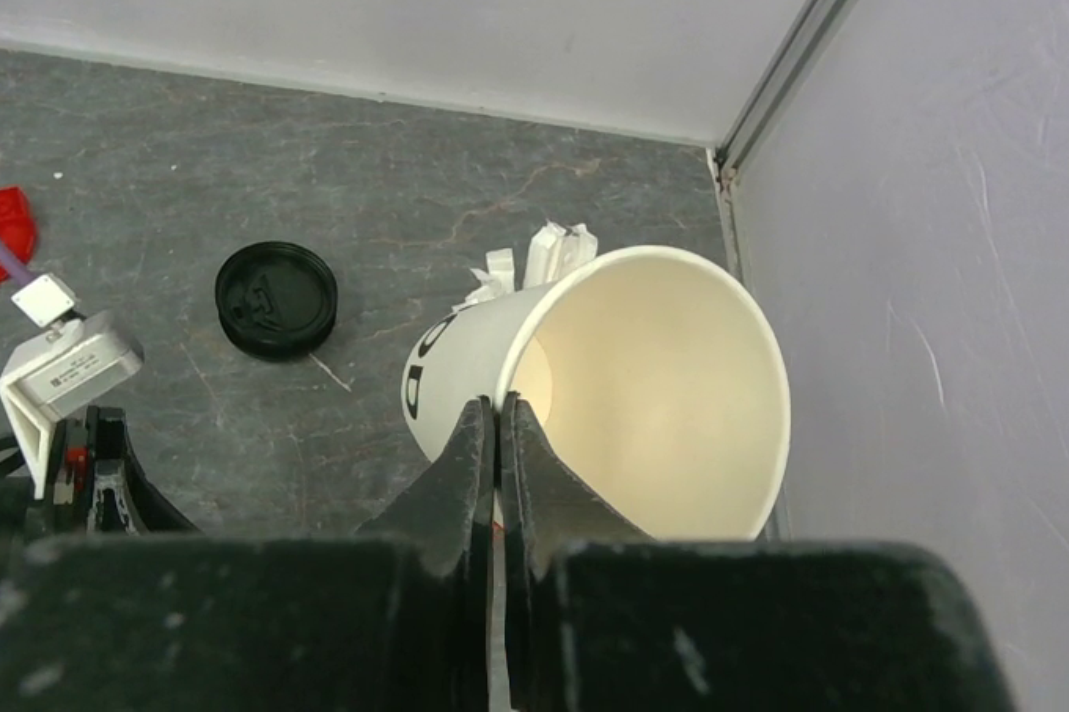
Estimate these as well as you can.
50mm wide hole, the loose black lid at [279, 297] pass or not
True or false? false
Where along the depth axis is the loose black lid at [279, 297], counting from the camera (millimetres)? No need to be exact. 545mm
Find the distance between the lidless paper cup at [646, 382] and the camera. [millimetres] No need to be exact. 201mm
